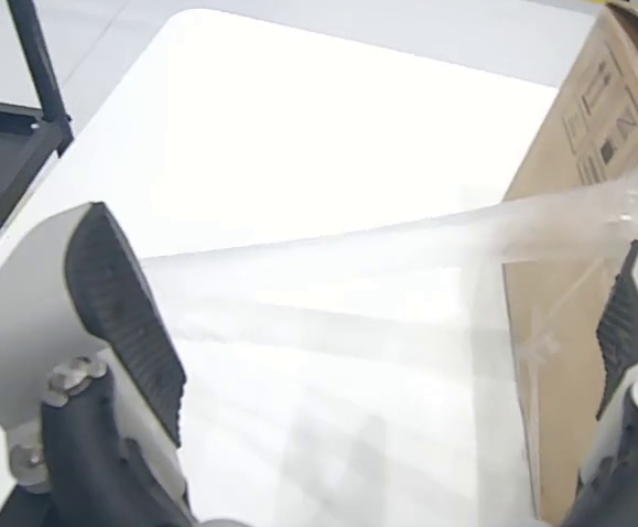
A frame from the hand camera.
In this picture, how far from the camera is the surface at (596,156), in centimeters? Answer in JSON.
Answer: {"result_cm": 23}
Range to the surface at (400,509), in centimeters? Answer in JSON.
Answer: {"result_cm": 25}
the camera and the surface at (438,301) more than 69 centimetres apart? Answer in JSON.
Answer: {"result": false}
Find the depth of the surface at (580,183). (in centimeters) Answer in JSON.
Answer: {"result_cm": 24}
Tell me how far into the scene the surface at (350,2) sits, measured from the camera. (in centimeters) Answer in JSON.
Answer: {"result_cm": 182}
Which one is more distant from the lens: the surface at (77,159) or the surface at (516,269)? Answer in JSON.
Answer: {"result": "surface at (77,159)"}
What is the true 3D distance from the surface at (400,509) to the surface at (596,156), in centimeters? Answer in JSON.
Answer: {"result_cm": 19}
